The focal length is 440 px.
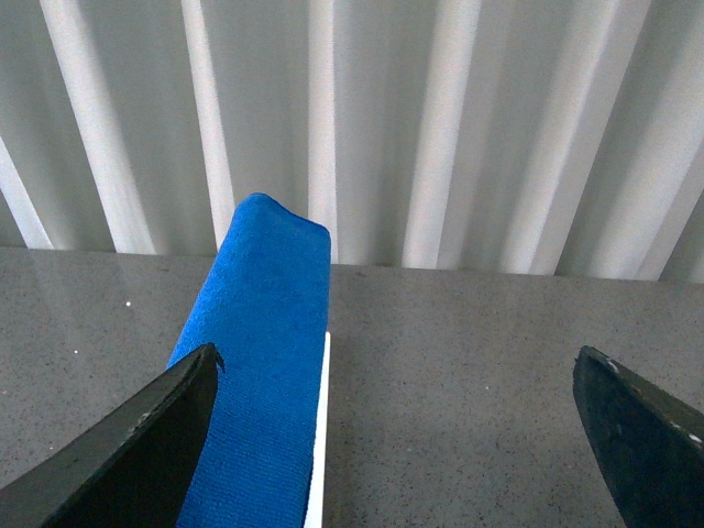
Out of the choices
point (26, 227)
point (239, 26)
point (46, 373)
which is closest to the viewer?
point (46, 373)

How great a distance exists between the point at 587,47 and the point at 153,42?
512 millimetres

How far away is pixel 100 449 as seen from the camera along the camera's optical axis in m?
0.067

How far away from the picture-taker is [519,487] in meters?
0.370

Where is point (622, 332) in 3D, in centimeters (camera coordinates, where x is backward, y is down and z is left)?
(-55.9, 8.0, -34.7)

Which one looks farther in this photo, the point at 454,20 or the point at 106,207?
the point at 106,207

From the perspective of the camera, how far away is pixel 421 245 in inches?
25.55

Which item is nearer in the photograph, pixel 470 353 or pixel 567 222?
pixel 470 353

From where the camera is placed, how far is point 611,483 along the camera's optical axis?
88 mm

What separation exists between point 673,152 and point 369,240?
0.414 m

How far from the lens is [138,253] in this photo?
2.203 ft

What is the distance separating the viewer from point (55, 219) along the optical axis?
650mm

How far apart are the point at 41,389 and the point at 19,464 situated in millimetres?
88

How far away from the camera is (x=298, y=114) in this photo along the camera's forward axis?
0.575 meters

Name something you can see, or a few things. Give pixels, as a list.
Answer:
- towel [264,363]

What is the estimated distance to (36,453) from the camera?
1.236ft

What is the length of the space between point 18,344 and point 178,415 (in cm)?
53.5

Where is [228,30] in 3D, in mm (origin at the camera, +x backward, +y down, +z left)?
(-490, -270, 139)
